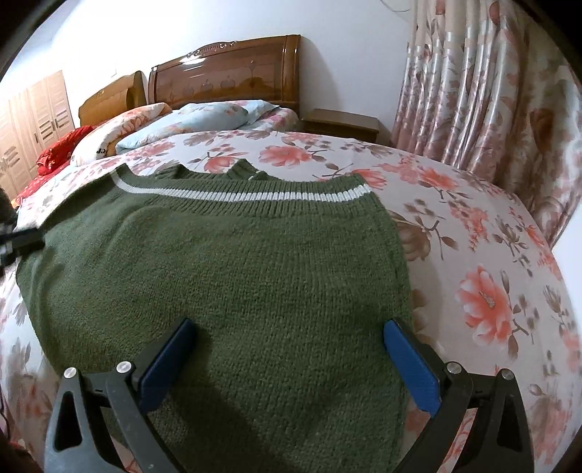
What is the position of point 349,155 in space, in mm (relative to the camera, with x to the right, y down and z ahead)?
(87, -143, 297)

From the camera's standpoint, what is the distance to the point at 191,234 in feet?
0.493

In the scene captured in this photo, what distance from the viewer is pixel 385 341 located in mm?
99

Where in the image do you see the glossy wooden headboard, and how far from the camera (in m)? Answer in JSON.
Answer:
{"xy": [226, 73], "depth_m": 1.245}

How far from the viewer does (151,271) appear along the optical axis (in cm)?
12.6

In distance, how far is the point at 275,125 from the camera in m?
1.090

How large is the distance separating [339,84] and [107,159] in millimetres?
1481

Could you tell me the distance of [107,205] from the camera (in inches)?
7.94

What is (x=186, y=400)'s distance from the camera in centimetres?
8.0

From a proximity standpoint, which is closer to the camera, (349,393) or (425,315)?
(349,393)

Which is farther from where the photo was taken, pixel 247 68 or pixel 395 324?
pixel 247 68

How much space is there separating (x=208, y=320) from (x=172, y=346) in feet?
0.090

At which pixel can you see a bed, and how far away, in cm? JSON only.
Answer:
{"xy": [473, 233], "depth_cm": 19.1}

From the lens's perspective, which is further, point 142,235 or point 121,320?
point 142,235

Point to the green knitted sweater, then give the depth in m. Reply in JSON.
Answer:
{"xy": [226, 277], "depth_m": 0.122}

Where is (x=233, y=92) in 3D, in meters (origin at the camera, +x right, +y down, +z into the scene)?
(-0.421, -1.221, 1.343)

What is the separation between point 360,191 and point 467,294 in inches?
5.02

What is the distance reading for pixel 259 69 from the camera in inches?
46.84

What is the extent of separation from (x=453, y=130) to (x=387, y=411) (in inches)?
24.34

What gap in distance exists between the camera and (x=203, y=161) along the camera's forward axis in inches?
11.82
